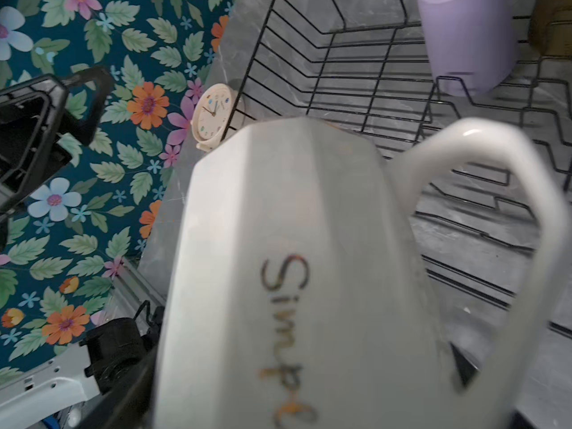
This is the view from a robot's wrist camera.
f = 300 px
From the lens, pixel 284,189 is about 76 millimeters away.
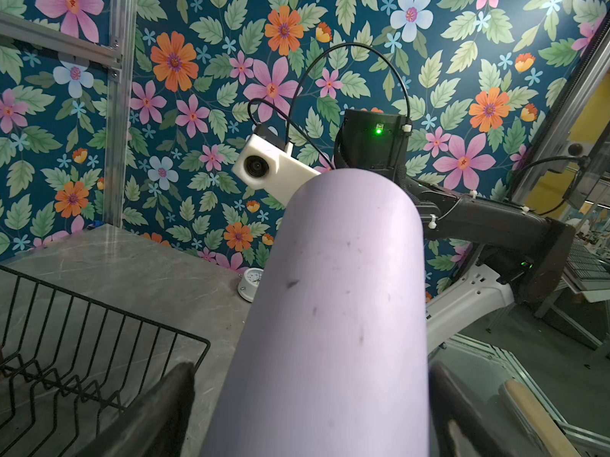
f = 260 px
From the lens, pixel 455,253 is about 705 millimeters away.
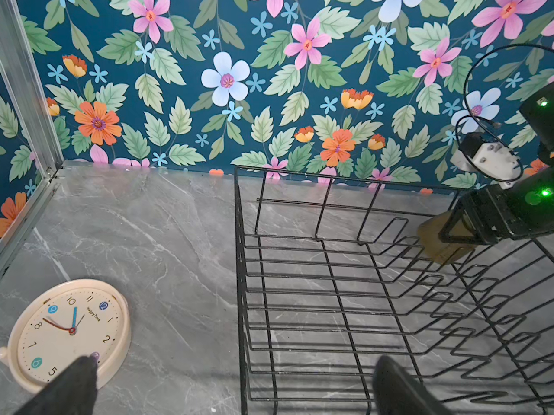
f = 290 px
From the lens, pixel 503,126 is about 679 millimeters away.
